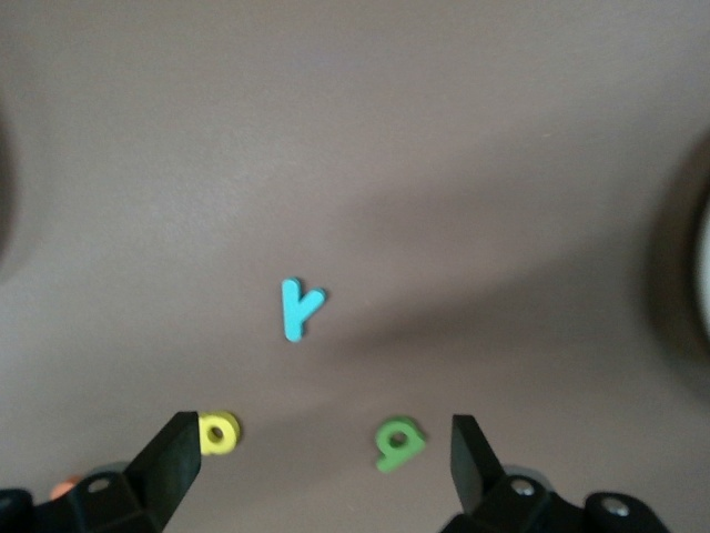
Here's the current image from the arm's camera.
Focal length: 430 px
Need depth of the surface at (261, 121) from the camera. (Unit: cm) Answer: roughly 22.8 cm
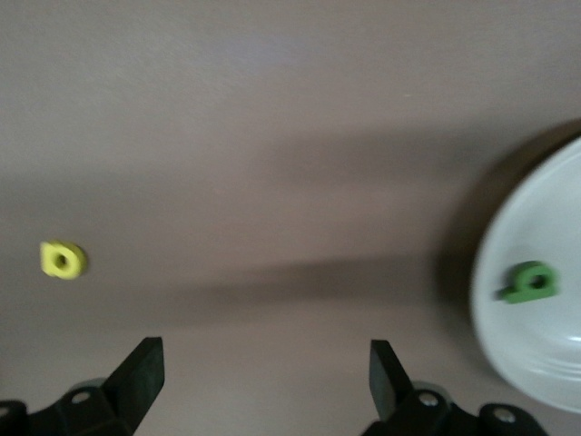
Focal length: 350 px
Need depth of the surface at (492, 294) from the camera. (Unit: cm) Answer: roughly 22.1 cm
